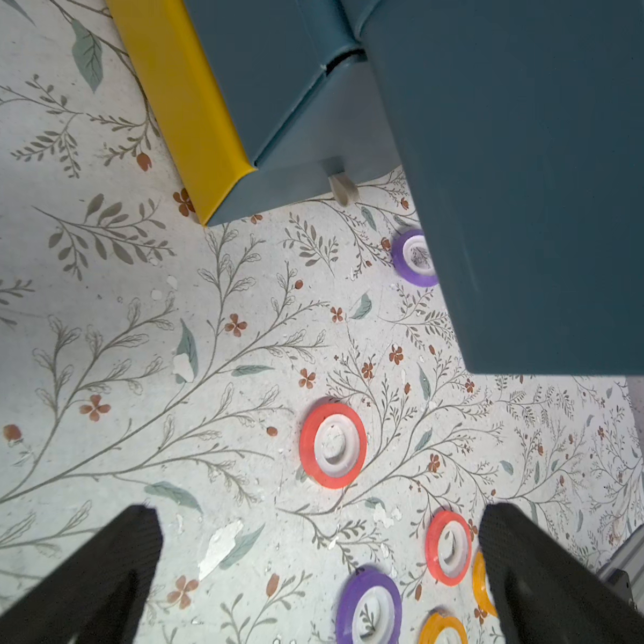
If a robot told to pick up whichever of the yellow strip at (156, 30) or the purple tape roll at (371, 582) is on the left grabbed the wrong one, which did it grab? The purple tape roll
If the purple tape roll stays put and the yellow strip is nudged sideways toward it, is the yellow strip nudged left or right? Right
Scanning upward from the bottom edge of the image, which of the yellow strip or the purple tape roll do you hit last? The yellow strip
